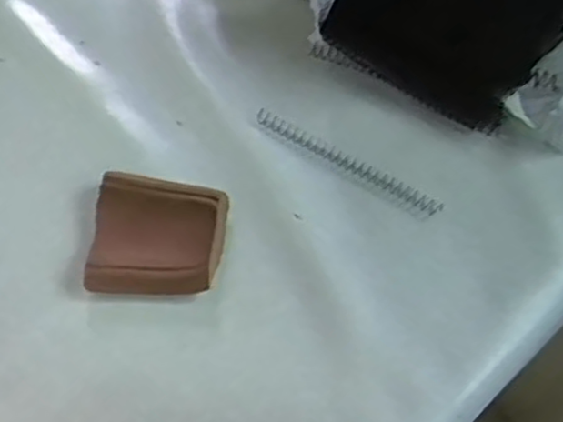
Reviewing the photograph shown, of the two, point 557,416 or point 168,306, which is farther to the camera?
point 557,416

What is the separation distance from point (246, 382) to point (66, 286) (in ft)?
0.467

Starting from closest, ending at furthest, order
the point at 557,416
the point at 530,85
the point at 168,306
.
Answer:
the point at 168,306, the point at 530,85, the point at 557,416

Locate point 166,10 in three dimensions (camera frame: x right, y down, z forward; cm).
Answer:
(-9.7, -17.0, 61.4)

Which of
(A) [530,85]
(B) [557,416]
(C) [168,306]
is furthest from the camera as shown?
(B) [557,416]

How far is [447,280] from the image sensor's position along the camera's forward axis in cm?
51.6

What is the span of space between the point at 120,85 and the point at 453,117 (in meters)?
0.265

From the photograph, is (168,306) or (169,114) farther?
(169,114)

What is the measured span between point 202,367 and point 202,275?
2.42 inches

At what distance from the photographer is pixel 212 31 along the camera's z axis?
1.924 ft

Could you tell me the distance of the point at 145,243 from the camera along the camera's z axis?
495 mm

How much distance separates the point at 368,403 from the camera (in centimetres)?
47.5

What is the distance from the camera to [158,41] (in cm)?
60.3

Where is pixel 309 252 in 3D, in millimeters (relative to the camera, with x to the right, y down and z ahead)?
(20, 29, 518)

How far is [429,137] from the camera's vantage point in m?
0.570

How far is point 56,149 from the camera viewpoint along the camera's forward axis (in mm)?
551

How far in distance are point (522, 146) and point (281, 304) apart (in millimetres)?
227

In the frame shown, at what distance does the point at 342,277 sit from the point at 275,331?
6.1 cm

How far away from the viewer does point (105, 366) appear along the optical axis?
0.476 m

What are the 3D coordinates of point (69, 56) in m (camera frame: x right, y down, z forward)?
(-0.173, -0.126, 0.590)

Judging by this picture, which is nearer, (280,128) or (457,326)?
(457,326)

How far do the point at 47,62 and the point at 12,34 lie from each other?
0.048 metres

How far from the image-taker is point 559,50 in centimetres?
54.2
